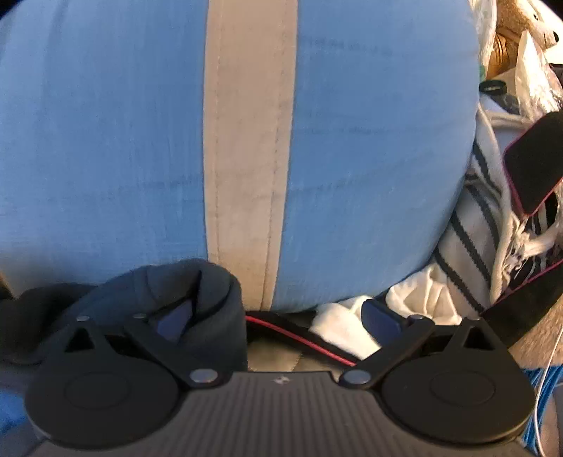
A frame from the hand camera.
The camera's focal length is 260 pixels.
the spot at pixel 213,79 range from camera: 9 centimeters
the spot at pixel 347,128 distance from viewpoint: 11 centimeters
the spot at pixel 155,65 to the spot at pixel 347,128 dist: 9 centimeters
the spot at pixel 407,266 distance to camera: 21 centimeters
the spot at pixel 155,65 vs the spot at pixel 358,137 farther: the spot at pixel 358,137
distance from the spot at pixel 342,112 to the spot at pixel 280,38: 4 centimeters
